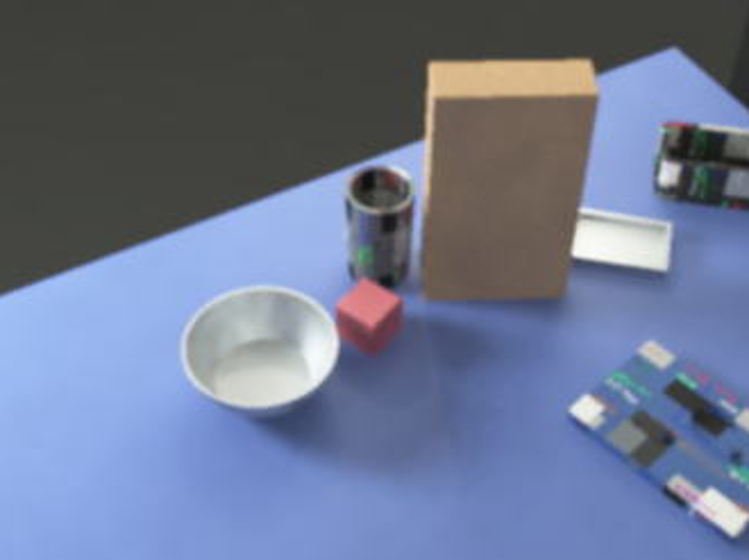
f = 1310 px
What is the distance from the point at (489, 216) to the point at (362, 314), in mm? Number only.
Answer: 113
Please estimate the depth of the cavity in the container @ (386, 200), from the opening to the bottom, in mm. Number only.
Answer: 76
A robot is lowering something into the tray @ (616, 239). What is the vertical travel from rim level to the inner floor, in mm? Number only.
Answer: 8
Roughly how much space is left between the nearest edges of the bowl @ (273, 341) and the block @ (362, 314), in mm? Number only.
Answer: 15
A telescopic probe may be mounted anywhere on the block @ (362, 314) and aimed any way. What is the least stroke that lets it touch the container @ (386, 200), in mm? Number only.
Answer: 18
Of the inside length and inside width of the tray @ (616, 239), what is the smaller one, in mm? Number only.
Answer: 46
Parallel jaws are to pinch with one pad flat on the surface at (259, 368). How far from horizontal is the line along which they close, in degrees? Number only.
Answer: 90
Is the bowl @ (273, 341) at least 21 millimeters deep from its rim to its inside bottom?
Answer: Yes.
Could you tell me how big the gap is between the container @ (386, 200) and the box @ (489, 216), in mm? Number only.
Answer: 6
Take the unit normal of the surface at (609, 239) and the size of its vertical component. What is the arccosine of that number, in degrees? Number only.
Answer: 0
